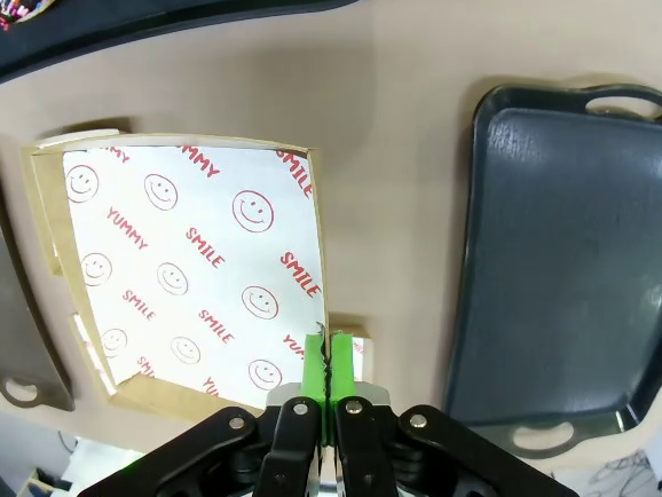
The point at x=233, y=24 nearer to the lens than the point at x=494, y=424? Format: JSON -> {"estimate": true}
I'd like the distance from the camera to the point at x=544, y=61. (in mm) Format: JSON -> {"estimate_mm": 273}
So how far away from us is the point at x=245, y=417 in this picture (mm)? Format: JSON -> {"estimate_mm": 96}
I want to know how far the point at x=428, y=121 is from the camera. (in mm) Format: JSON -> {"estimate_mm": 305}
How far does the point at x=458, y=228 lie from the point of view of this shot (mm)? Format: JSON -> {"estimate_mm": 341}
